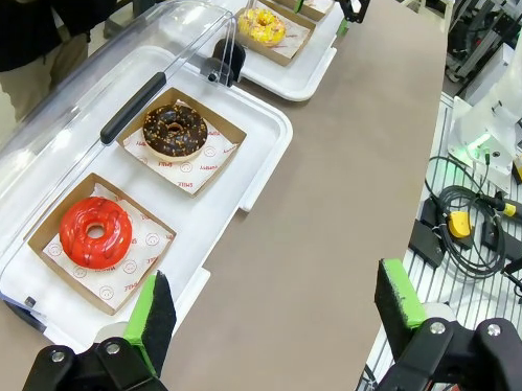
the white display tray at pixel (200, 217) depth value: 50 cm
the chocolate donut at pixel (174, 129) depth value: 53 cm
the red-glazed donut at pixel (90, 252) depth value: 42 cm
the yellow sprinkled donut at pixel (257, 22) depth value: 70 cm
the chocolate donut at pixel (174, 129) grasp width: 9 cm
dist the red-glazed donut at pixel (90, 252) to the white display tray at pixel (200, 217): 15 cm
